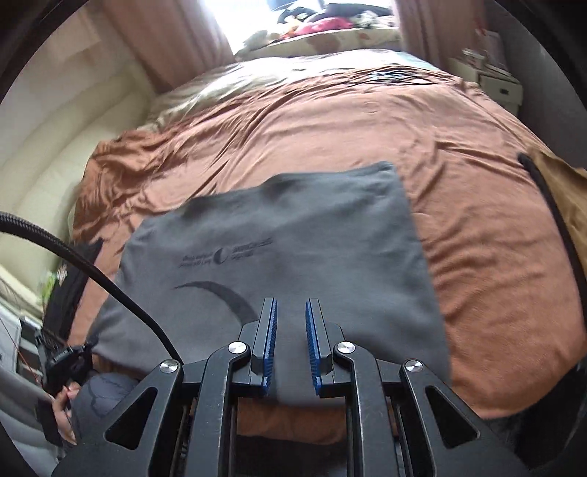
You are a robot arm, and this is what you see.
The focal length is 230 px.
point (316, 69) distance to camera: 0.879 m
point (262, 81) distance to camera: 0.866 m
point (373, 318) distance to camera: 0.239 m
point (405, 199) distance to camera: 0.321 m
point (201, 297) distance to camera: 0.333 m
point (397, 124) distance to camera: 0.460 m
